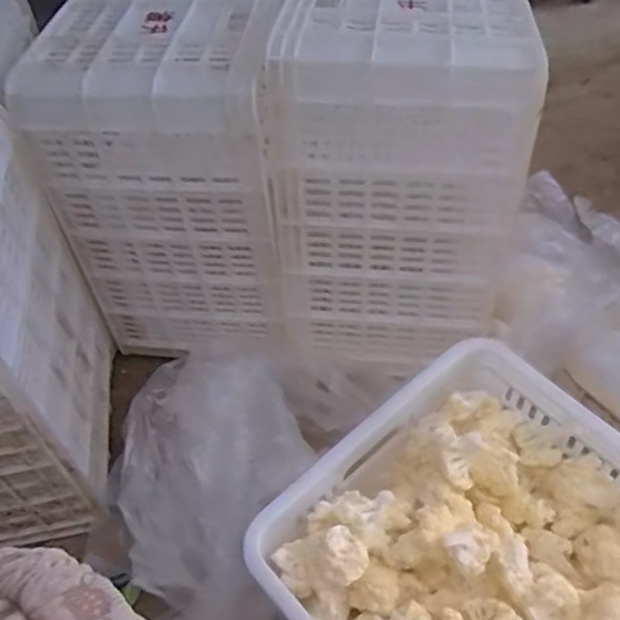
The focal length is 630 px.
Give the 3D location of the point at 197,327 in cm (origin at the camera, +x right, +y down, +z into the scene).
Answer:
(-17.3, 2.7, 96.1)

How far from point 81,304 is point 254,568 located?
47.1cm

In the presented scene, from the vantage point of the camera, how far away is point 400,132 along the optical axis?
68.0 centimetres

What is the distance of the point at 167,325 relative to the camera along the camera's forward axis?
0.96m

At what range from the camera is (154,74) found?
694 millimetres

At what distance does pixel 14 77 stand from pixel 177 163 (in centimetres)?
21.7

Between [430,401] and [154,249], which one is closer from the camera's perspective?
[430,401]

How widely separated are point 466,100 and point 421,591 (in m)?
0.48

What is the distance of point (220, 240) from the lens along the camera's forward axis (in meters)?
0.81

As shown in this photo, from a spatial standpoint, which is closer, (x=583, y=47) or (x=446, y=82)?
(x=446, y=82)

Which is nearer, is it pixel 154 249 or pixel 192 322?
pixel 154 249

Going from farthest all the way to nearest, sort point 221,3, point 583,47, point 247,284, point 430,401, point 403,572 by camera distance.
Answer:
point 583,47 > point 247,284 > point 221,3 > point 430,401 > point 403,572

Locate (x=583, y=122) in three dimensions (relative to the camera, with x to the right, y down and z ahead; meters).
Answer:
(0.591, -0.404, 1.340)

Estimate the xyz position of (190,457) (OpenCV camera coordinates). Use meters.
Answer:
(-0.150, 0.185, 0.792)

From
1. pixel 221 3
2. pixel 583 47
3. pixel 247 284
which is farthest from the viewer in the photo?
pixel 583 47

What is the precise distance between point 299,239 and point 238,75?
214mm

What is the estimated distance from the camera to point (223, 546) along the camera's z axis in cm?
72.9

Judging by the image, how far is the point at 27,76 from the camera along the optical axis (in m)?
0.74

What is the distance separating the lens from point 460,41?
0.65 metres

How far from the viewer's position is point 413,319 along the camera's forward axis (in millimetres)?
868

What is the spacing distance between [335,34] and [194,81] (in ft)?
0.53

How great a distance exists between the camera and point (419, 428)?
0.68m

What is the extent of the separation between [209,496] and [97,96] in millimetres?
479
